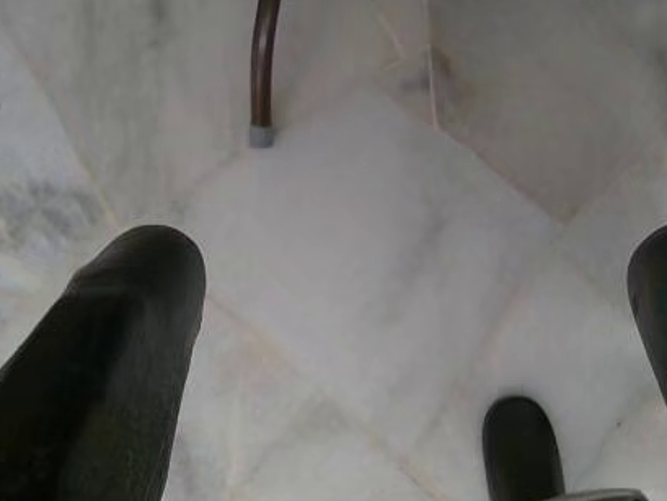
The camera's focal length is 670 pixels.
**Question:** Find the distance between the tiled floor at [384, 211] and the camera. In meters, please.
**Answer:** 0.671 m from the camera.

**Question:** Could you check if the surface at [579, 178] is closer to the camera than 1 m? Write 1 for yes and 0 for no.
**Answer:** 1

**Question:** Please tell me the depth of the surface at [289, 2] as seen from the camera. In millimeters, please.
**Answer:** The surface at [289, 2] sits about 717 mm away.

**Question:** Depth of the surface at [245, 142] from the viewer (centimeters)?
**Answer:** Close to 70.0 cm.

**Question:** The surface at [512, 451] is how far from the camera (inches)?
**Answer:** 23.8 in or so.

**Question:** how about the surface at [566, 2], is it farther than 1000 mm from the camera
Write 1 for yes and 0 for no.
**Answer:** 0

